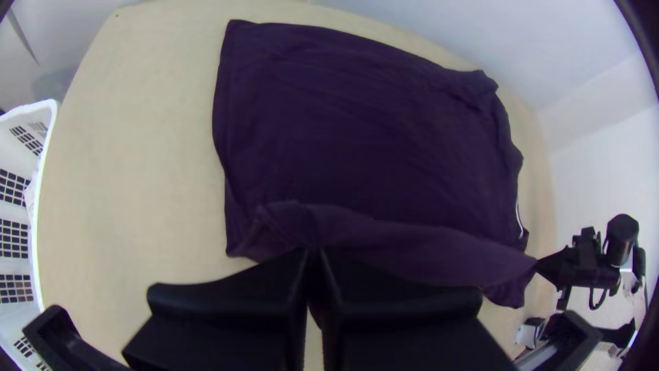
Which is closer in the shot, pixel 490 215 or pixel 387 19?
pixel 490 215

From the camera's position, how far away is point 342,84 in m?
0.295

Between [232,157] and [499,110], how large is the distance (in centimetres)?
52.4

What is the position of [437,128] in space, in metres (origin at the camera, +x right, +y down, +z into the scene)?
(0.193, -0.096, 0.322)

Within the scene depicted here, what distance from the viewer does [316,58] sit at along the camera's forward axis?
0.294 m

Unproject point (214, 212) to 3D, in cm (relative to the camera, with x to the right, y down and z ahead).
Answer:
(-10.2, 2.3, 23.0)

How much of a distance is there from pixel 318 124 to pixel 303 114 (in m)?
0.021

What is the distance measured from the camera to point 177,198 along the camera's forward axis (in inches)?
8.73

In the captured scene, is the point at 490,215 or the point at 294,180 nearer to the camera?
the point at 294,180

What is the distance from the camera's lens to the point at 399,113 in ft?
1.011

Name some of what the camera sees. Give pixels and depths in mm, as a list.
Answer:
- shirt (357, 138): 283 mm

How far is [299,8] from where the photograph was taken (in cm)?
31.7

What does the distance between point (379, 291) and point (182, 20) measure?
423mm

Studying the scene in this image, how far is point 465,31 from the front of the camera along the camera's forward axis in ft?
1.247

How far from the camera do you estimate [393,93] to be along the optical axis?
0.315 meters

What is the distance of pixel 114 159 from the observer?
207 millimetres

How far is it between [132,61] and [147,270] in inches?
11.32

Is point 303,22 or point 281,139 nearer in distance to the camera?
point 281,139
